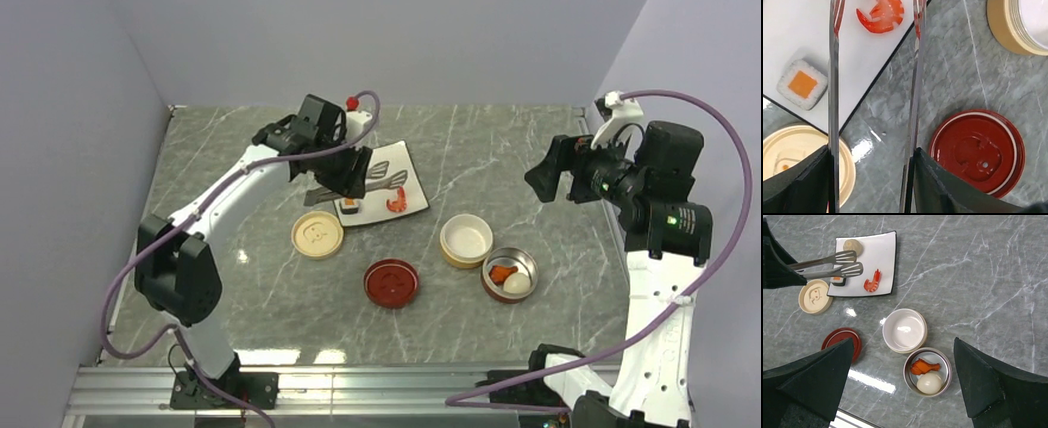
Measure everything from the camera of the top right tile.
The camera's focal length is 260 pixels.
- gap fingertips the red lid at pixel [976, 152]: 22 centimetres
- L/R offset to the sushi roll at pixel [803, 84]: left by 7 centimetres
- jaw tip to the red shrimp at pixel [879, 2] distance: 18 centimetres
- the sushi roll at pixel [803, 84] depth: 25 centimetres
